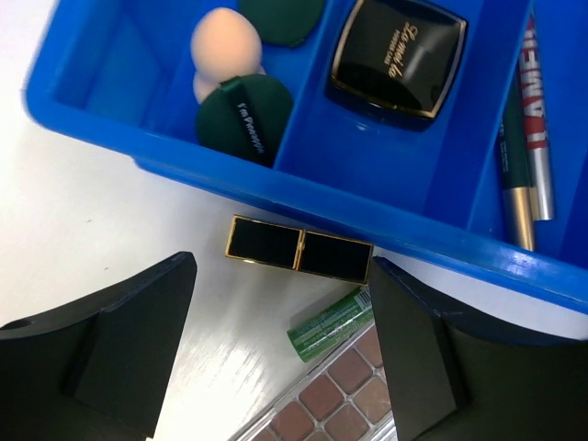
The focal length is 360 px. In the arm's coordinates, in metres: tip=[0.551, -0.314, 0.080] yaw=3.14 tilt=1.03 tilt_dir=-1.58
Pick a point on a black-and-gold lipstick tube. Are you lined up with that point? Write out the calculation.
Black-and-gold lipstick tube: at (299, 250)
Going straight down, the gripper lands at: (282, 266)
Error right in the picture ≈ 0.009 m
Error up in the picture ≈ 0.009 m
Picture right, in the arm's axes = (cos(yaw), sin(yaw)) = (cos(3.14), sin(3.14)) = (-1.000, 0.002)
Picture up, in the arm's axes = (-sin(yaw), cos(yaw)) = (-0.002, -1.000)
Move = error right × picture right + error up × picture up = 0.009 × (-1.000, 0.002) + 0.009 × (-0.002, -1.000) = (-0.009, -0.009) m
Goal = tip + move = (0.551, -0.314) + (-0.009, -0.009) = (0.542, -0.323) m
Length of the move = √((-0.009)² + (-0.009)²) = 0.013 m
Lined up (within 0.02 m)? 0.013 < 0.02, so yes
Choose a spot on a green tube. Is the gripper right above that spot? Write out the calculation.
Green tube: at (332, 322)
Going straight down, the gripper lands at: (282, 266)
Error right in the picture ≈ 0.026 m
Error up in the picture ≈ -0.029 m
Picture right, in the arm's axes = (cos(yaw), sin(yaw)) = (cos(3.14), sin(3.14)) = (-1.000, 0.002)
Picture up, in the arm's axes = (-sin(yaw), cos(yaw)) = (-0.002, -1.000)
Move = error right × picture right + error up × picture up = 0.026 × (-1.000, 0.002) + (-0.029) × (-0.002, -1.000) = (-0.026, 0.029) m
Goal = tip + move = (0.551, -0.314) + (-0.026, 0.029) = (0.525, -0.285) m
Length of the move = √((-0.026)² + 0.029²) = 0.039 m
Lined up (within 0.02 m)? 0.039 ≥ 0.02, so no
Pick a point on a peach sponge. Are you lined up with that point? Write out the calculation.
Peach sponge: at (220, 41)
Going straight down, the gripper lands at: (282, 266)
Error right in the picture ≈ -0.028 m
Error up in the picture ≈ 0.102 m
Picture right, in the arm's axes = (cos(yaw), sin(yaw)) = (cos(3.14), sin(3.14)) = (-1.000, 0.002)
Picture up, in the arm's axes = (-sin(yaw), cos(yaw)) = (-0.002, -1.000)
Move = error right × picture right + error up × picture up = -0.028 × (-1.000, 0.002) + 0.102 × (-0.002, -1.000) = (0.028, -0.102) m
Goal = tip + move = (0.551, -0.314) + (0.028, -0.102) = (0.579, -0.416) m
Length of the move = √(0.028² + (-0.102)²) = 0.106 m
Lined up (within 0.02 m)? 0.106 ≥ 0.02, so no
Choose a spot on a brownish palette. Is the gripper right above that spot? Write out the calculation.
Brownish palette: at (335, 404)
Going straight down, the gripper lands at: (282, 266)
Error right in the picture ≈ 0.029 m
Error up in the picture ≈ -0.074 m
Picture right, in the arm's axes = (cos(yaw), sin(yaw)) = (cos(3.14), sin(3.14)) = (-1.000, 0.002)
Picture up, in the arm's axes = (-sin(yaw), cos(yaw)) = (-0.002, -1.000)
Move = error right × picture right + error up × picture up = 0.029 × (-1.000, 0.002) + (-0.074) × (-0.002, -1.000) = (-0.029, 0.074) m
Goal = tip + move = (0.551, -0.314) + (-0.029, 0.074) = (0.522, -0.240) m
Length of the move = √((-0.029)² + 0.074²) = 0.079 m
Lined up (within 0.02 m)? 0.079 ≥ 0.02, so no
